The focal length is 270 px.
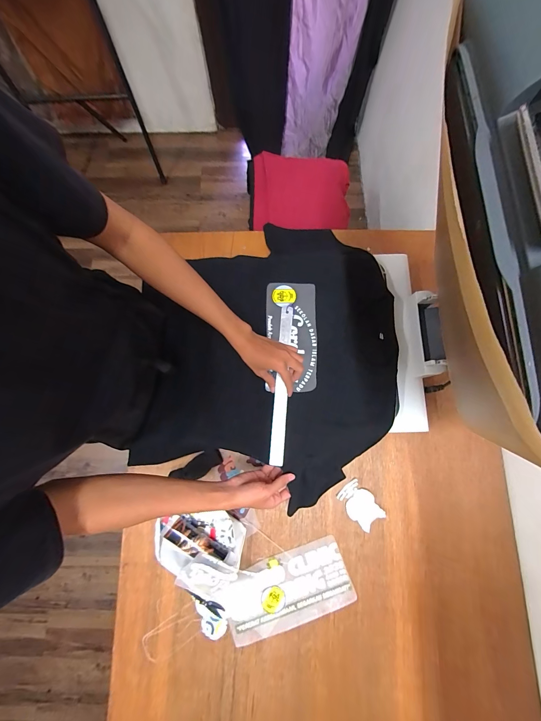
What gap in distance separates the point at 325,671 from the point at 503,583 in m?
0.429

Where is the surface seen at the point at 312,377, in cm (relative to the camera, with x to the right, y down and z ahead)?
(9.0, 3.6, 58.6)

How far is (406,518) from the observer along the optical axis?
625 mm

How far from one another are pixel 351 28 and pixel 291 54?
0.278 meters

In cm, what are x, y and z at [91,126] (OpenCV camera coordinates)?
(-101.3, -132.3, 153.7)

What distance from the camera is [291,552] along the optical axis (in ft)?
2.031

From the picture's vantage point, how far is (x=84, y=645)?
4.203 ft

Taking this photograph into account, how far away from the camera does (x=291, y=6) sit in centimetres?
113.4

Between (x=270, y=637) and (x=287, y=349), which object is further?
(x=270, y=637)

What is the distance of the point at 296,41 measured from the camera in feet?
4.257

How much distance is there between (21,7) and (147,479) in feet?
6.347

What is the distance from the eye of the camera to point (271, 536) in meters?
0.628

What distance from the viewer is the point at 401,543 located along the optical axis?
613 mm

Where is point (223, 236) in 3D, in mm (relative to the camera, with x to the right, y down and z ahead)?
(-131, -344, 754)

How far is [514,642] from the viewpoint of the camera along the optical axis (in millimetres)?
582

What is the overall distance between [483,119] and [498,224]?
0.098 m

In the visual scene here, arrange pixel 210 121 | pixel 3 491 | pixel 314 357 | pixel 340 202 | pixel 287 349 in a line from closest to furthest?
pixel 3 491, pixel 287 349, pixel 314 357, pixel 340 202, pixel 210 121

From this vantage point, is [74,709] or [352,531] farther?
[74,709]

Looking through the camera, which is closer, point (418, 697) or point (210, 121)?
point (418, 697)

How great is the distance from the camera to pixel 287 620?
1.932 ft

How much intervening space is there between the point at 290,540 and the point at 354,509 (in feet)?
0.538

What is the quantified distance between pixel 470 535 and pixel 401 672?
0.321 metres

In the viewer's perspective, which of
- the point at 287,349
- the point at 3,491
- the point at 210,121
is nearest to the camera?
the point at 3,491
